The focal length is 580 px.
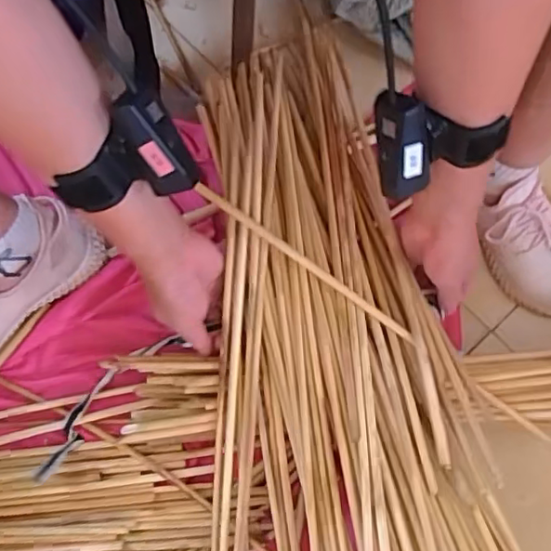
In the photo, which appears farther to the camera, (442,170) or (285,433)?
(285,433)

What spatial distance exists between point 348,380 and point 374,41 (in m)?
0.40

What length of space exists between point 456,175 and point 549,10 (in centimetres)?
12.0

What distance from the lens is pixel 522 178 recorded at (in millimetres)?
546

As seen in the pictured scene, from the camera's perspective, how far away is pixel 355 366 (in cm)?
49.1

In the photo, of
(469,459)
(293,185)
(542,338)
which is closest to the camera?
(469,459)

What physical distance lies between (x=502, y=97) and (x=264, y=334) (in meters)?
0.27

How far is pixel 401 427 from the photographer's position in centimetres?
46.8

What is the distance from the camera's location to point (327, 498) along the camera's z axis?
1.528 feet

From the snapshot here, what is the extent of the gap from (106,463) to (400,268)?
1.139 ft

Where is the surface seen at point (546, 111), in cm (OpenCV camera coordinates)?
(20.9, -12.4, 44.4)

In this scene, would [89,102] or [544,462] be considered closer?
[89,102]

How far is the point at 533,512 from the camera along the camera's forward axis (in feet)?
1.85

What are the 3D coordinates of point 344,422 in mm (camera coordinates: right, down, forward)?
(59, 125, 473)

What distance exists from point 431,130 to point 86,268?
0.39 metres

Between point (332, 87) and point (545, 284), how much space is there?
30.9 centimetres

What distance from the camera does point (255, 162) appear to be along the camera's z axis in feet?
1.79

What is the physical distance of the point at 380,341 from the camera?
50.8cm

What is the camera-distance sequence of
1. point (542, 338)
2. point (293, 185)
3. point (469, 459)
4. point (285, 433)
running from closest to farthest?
point (469, 459) < point (285, 433) < point (293, 185) < point (542, 338)

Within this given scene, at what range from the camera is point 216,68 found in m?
0.73

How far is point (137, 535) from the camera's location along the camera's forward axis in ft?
1.77

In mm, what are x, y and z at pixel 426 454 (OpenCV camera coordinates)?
(127, 150, 459)

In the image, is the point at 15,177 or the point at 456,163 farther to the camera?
the point at 15,177
